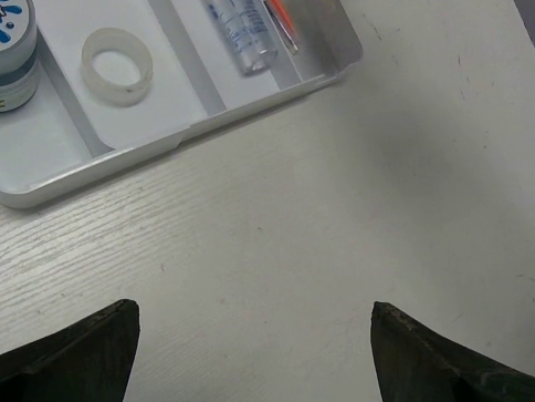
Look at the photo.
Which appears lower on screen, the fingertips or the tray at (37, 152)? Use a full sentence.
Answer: In the picture, the fingertips appear lower than the tray at (37, 152).
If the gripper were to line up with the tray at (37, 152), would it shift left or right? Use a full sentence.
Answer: Aligning the TCP with the tray at (37, 152) requires a shift to the left.
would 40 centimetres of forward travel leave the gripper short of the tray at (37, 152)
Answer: Nope
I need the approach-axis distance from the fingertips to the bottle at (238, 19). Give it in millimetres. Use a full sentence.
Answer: The bottle at (238, 19) lies ahead of the gripper tips, along the gripper axis, by 310 millimetres.
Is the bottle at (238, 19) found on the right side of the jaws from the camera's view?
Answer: Nope
